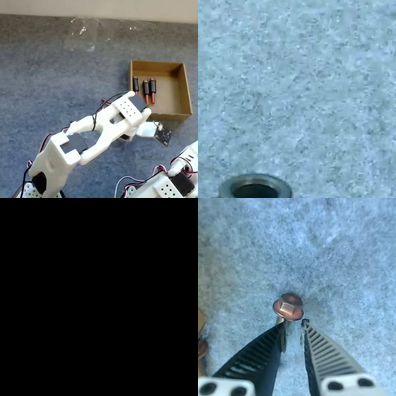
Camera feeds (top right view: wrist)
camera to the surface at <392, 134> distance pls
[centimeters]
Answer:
About 21.4 centimeters
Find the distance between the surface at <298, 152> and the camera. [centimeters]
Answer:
About 21.0 centimeters
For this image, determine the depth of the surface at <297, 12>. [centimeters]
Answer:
About 27.0 centimeters
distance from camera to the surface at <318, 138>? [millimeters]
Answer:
About 214 millimeters
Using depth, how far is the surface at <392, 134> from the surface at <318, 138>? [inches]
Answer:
About 1.4 inches
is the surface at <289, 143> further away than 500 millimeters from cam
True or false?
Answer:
False
